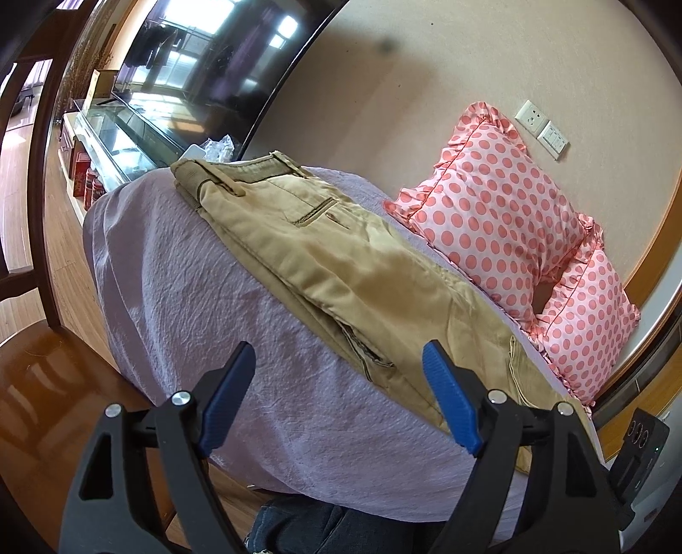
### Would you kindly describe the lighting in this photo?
Bright daylight, with window reflections

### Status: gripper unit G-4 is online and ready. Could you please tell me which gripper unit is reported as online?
Unit G-4

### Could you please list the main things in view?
There are khaki trousers on a lilac cloth, two polka-dot cushions, a wooden chair, a television, wall sockets and a gripper with blue pads.

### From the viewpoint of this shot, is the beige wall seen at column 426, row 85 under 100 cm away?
yes

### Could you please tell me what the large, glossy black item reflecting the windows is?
It is a flat-screen television.

